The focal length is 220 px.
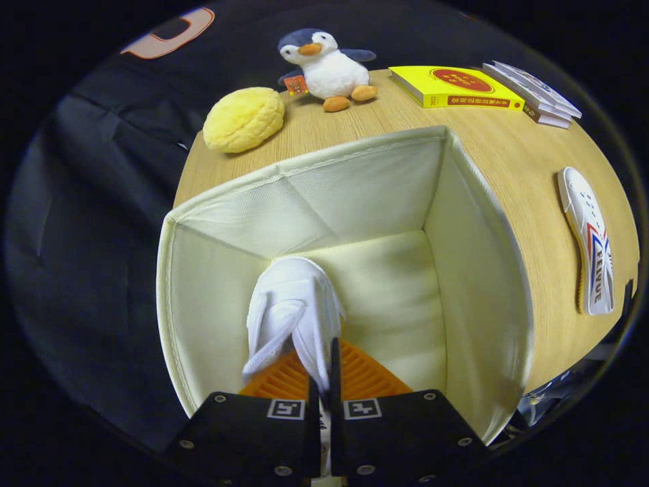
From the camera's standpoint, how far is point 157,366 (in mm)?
490

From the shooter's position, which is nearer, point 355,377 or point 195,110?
point 355,377

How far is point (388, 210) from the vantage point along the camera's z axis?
181mm

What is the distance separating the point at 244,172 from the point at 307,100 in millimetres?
216

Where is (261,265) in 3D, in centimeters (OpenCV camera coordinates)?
(-7.1, 2.8, 24.0)

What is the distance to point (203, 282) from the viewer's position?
0.159m

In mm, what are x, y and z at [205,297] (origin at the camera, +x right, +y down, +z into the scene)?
(-96, 49, 157)

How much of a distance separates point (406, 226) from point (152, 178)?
0.832 m

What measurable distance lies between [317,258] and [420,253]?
0.371ft

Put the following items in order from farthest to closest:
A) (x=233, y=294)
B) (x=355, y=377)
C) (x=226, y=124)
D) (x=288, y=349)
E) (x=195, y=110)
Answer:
(x=195, y=110), (x=226, y=124), (x=233, y=294), (x=288, y=349), (x=355, y=377)

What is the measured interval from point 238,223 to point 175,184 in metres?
0.754

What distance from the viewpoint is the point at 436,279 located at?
0.207 metres

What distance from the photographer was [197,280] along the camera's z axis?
15.3cm

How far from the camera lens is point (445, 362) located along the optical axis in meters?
0.182

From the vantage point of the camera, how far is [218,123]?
0.284 m

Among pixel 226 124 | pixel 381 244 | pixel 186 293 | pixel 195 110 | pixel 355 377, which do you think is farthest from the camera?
pixel 195 110

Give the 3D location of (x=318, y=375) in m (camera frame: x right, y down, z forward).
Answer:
(-0.003, 0.075, 0.093)

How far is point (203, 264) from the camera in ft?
0.535

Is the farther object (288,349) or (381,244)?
(381,244)

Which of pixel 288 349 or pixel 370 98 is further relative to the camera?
pixel 370 98

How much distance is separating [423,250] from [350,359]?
0.157 metres

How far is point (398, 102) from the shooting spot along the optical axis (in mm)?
304

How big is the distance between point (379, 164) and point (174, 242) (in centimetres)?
15.5
